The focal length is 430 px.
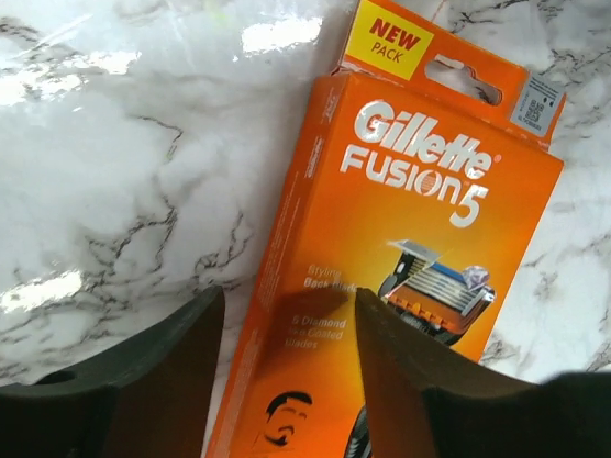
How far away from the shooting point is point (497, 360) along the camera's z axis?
22.4cm

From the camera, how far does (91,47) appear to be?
0.13m

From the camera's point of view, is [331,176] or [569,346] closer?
[331,176]

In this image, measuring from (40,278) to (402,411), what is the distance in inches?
4.93

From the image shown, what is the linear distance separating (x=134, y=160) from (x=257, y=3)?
0.214ft

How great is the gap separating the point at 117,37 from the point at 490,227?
14.7 centimetres

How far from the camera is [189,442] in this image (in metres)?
0.11

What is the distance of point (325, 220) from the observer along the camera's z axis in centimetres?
14.3

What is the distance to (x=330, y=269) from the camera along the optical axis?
0.15 metres

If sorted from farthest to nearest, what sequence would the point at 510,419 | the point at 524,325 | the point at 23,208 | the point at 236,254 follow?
the point at 524,325 > the point at 236,254 > the point at 23,208 > the point at 510,419

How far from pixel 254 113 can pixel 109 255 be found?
0.07 m

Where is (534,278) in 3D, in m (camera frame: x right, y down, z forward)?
(0.116, 0.025, 0.216)

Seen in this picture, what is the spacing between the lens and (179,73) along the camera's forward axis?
140 millimetres

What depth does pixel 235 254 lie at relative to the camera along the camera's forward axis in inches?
6.40

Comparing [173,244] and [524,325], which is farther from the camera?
[524,325]

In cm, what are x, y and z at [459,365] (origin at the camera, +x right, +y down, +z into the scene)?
(3.0, 2.6, 8.2)

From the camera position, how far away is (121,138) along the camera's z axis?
0.14 m

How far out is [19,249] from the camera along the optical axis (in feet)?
0.46

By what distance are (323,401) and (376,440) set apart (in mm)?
54

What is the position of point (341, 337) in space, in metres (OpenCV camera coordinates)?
(0.013, 0.041, 0.159)

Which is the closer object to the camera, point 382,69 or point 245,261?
point 382,69

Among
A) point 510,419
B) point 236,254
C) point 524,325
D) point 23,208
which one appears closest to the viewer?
point 510,419

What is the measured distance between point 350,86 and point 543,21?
0.10 m
